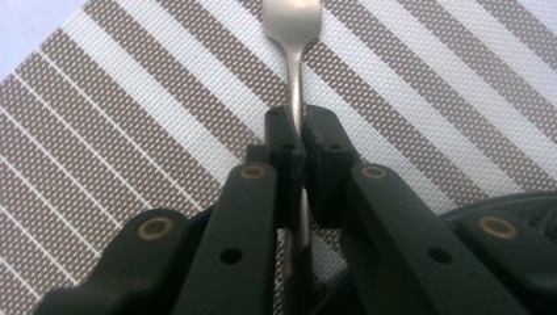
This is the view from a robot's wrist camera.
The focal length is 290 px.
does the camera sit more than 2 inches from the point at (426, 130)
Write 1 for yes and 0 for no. 1
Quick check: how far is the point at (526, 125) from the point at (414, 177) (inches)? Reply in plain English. Roughly 2.0 inches.
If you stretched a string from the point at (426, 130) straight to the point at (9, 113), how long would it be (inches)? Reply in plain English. 6.4 inches
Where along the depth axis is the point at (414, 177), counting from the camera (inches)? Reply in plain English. About 4.3 inches.
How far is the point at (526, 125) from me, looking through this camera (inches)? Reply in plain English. Estimated at 4.4 inches.
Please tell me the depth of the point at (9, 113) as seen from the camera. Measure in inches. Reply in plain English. 4.3 inches from the camera.
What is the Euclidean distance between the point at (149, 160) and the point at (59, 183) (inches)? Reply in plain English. Estimated: 1.4 inches.
